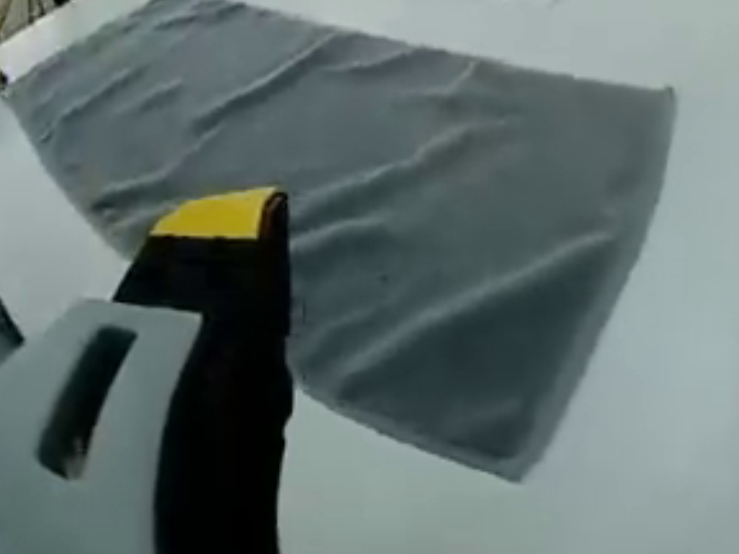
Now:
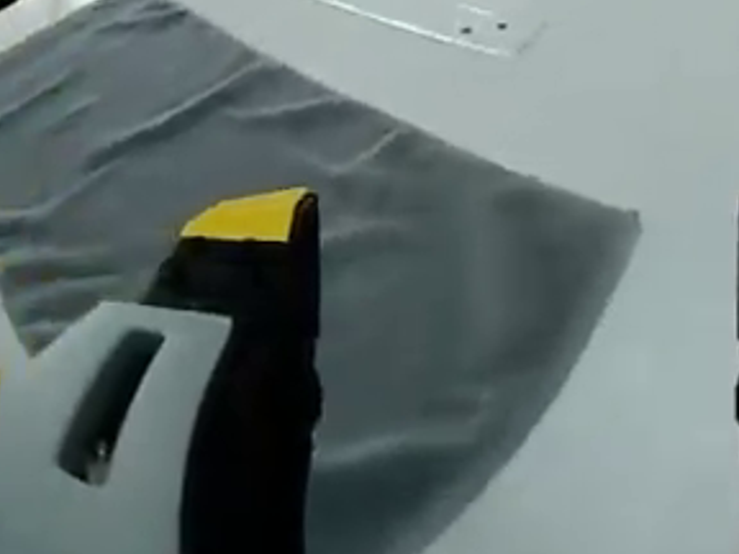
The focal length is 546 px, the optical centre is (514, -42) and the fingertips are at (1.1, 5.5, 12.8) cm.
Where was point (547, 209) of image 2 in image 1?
[609, 96]
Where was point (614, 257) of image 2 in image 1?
[665, 121]
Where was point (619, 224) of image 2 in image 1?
[662, 99]
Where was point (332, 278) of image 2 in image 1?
[454, 172]
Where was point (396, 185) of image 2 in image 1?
[492, 96]
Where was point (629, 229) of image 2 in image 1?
[669, 101]
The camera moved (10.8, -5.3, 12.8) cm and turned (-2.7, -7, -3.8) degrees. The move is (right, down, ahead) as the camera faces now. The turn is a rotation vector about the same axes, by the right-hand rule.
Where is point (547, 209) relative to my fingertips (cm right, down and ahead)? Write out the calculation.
In image 1: (609, 96)
Lens distortion: too large to triangulate
Estimated depth ≈ 31.5 cm
Right of the camera ≈ 2.1 cm
Down from the camera ≈ 15.7 cm
From the fingertips = (right, down, depth) - fingertips = (2.1, 15.7, 31.5) - (1.1, 5.5, 12.8) = (1.0, 10.2, 18.7) cm
If I closed now, would that point be between the fingertips? no
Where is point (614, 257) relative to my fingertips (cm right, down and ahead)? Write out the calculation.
In image 1: (665, 121)
Lens distortion: too large to triangulate
Estimated depth ≈ 27.8 cm
Right of the camera ≈ 5.8 cm
Down from the camera ≈ 17.4 cm
From the fingertips = (right, down, depth) - fingertips = (5.8, 17.4, 27.8) - (1.1, 5.5, 12.8) = (4.7, 11.9, 15.0) cm
If I closed now, would that point be between the fingertips? no
